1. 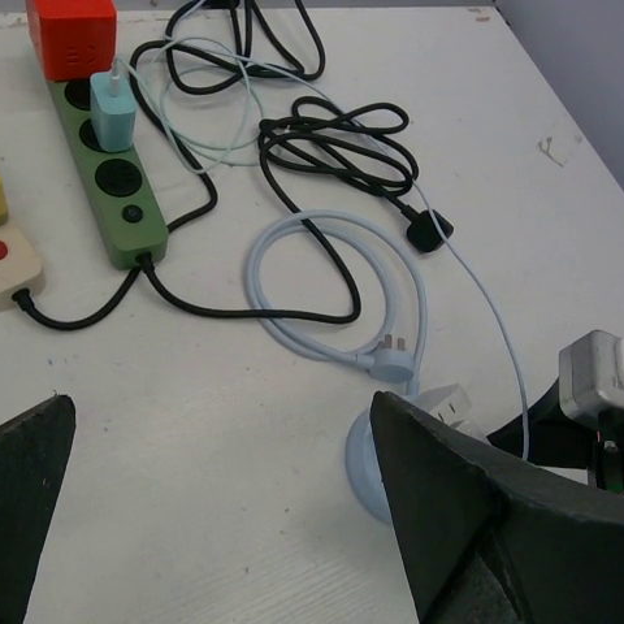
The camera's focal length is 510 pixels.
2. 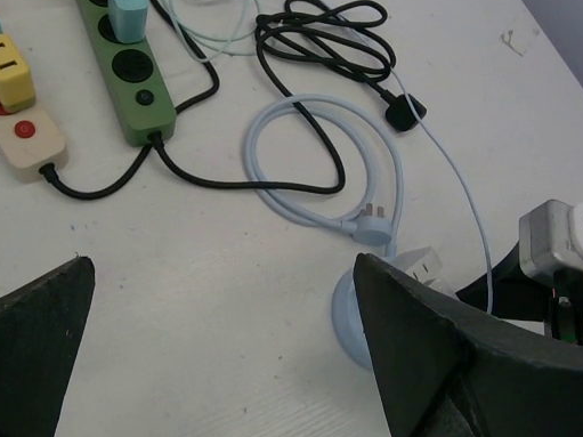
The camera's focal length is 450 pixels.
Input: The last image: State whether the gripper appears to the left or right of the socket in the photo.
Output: Right
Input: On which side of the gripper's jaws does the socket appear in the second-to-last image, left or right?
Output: Left
